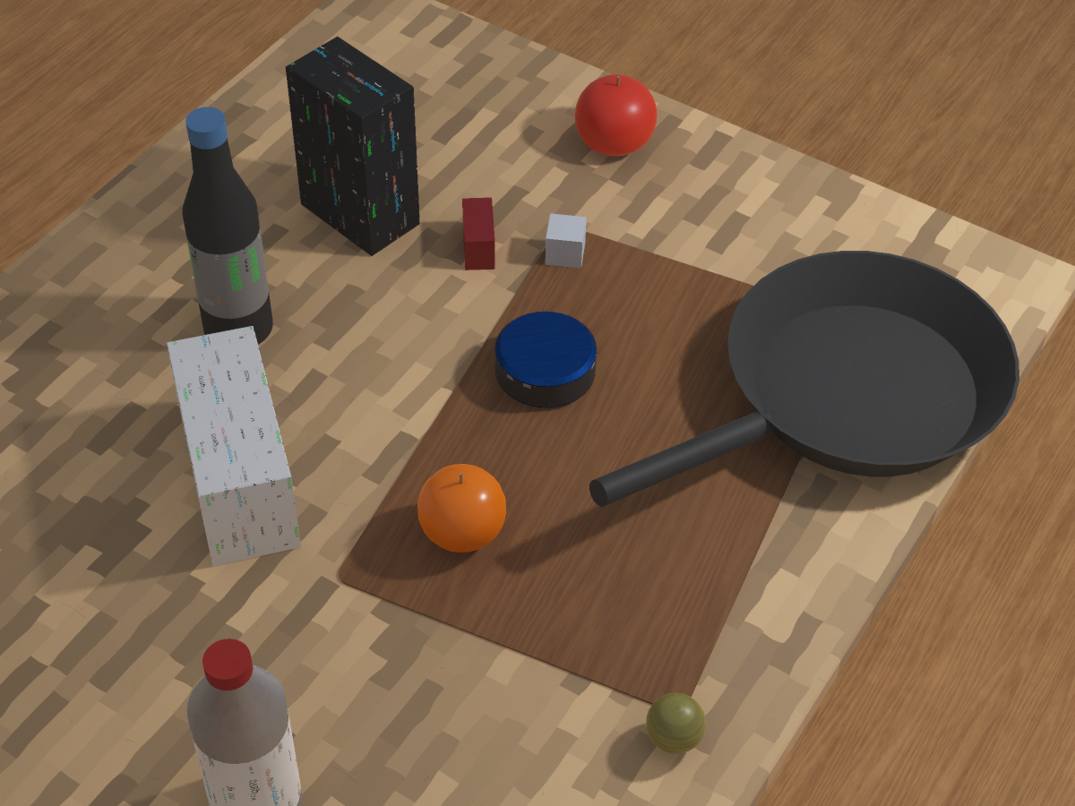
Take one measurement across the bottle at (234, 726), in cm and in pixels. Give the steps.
True size ≈ 6.2 cm
Endpoints: (192, 734), (288, 718)
Size in pixels = √((288 - 192)² + (734 - 718)²) = 97 px
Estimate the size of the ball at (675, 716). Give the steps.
True size ≈ 4.2 cm
Endpoints: (675, 693), (675, 753)
Size in pixels = 753 - 693 = 60 px
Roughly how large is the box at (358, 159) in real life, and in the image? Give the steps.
True size ≈ 18.9 cm
Endpoints: (345, 41), (369, 254)
Size in pixels = √((369 - 345)² + (254 - 41)²) = 214 px
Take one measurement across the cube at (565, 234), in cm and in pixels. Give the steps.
True size ≈ 4.5 cm
Endpoints: (562, 266), (567, 215)
Size in pixels = √((567 - 562)² + (266 - 215)²) = 51 px
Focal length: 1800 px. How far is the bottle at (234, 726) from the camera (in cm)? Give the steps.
Depth = focal length × true size / size in pixels = 1800 × 6.2 / 97 = 115.1 cm
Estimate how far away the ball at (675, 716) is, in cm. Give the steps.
Depth = focal length × true size / size in pixels = 1800 × 4.2 / 60 = 126.0 cm
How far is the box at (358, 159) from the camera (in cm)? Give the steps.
Depth = focal length × true size / size in pixels = 1800 × 18.9 / 214 = 159.0 cm
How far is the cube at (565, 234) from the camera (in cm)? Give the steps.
Depth = focal length × true size / size in pixels = 1800 × 4.5 / 51 = 158.8 cm
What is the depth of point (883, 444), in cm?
148.0
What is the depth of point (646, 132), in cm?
168.1
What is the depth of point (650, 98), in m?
1.682
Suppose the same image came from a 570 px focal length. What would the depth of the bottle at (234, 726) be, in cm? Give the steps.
Depth = focal length × true size / size in pixels = 570 × 6.2 / 97 = 36.4 cm
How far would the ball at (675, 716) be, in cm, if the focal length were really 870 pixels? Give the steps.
Depth = focal length × true size / size in pixels = 870 × 4.2 / 60 = 60.9 cm
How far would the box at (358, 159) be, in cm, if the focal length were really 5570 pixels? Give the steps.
Depth = focal length × true size / size in pixels = 5570 × 18.9 / 214 = 491.9 cm
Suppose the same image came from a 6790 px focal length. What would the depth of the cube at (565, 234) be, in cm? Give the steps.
Depth = focal length × true size / size in pixels = 6790 × 4.5 / 51 = 599.1 cm
